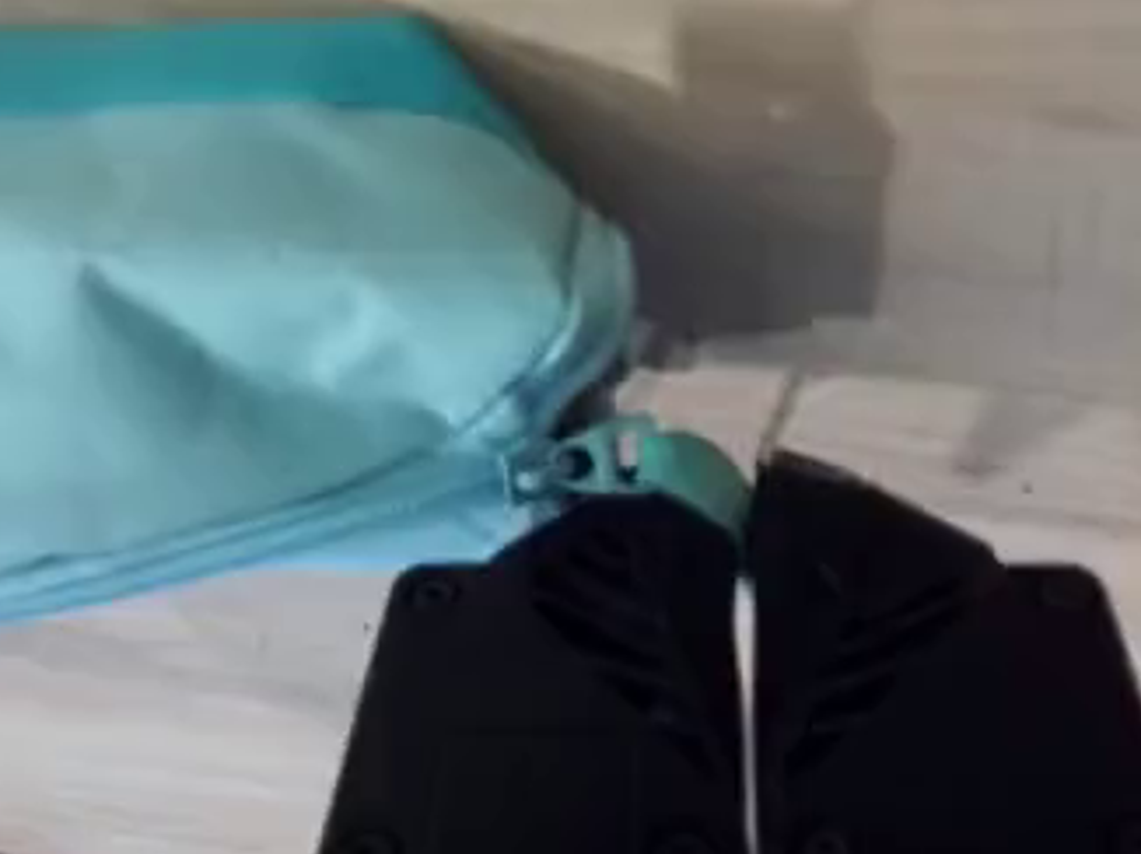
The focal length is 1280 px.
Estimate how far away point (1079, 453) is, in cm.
23.6
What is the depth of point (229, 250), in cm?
16.5
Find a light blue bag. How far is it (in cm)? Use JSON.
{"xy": [117, 313], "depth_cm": 15.9}
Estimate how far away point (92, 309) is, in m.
0.158
